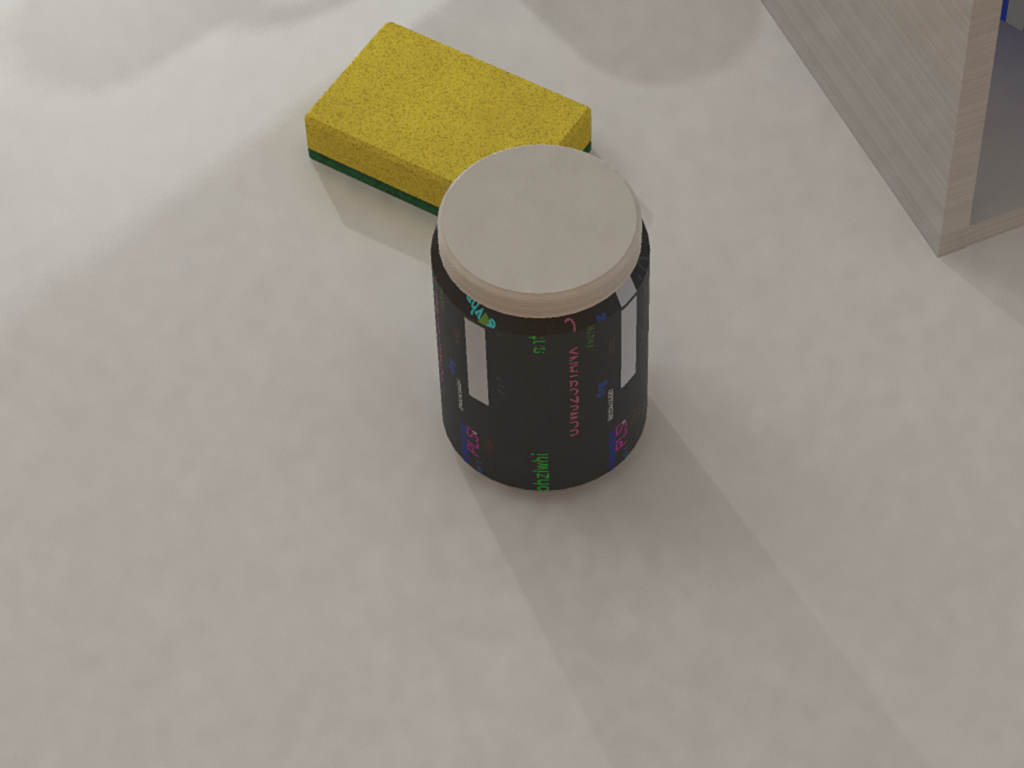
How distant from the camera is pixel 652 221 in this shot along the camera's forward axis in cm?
137.4

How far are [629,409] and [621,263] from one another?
0.09 m

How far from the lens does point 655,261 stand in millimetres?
1360

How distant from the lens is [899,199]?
137.6 cm

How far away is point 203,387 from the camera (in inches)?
52.07

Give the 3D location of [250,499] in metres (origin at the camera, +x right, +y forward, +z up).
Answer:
(-0.112, 1.286, -0.049)

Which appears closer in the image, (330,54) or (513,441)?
(513,441)

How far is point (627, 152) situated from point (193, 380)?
0.765ft

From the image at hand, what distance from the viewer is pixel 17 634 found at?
124.7 cm

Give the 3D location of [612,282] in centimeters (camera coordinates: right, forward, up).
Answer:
(4.0, 119.0, 4.0)

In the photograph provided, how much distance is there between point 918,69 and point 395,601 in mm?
323

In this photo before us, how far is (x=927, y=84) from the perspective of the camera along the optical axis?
1.30 metres

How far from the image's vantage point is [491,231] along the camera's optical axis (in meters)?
1.20

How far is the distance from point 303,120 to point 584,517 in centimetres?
26.3

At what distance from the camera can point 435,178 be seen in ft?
4.45

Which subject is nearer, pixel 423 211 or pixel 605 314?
pixel 605 314

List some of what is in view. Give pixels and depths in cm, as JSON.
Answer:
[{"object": "jar", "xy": [542, 316], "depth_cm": 118.9}]

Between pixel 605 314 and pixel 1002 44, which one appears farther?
pixel 1002 44
